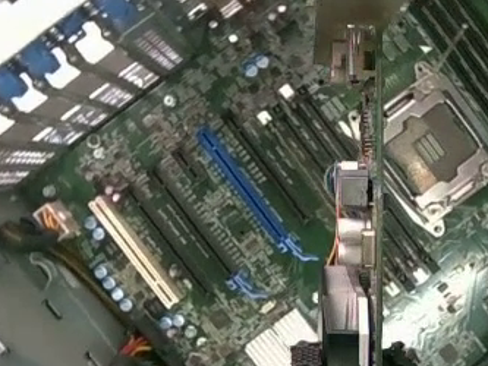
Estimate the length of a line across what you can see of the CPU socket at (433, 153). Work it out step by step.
Real size ~ 8.3 cm
Edges: (392, 100), (468, 197)
Apparent size = sqrt((468 - 392)**2 + (197 - 100)**2) = 123 px
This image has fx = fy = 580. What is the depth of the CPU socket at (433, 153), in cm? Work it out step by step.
Distance from the camera = focal length * real size / apparent size = 580 * 8.3 / 123 = 39.1 cm
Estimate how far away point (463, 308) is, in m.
0.39
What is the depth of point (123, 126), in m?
0.39
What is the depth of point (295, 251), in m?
0.38
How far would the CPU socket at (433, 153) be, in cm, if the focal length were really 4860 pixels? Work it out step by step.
Distance from the camera = focal length * real size / apparent size = 4860 * 8.3 / 123 = 328.0 cm
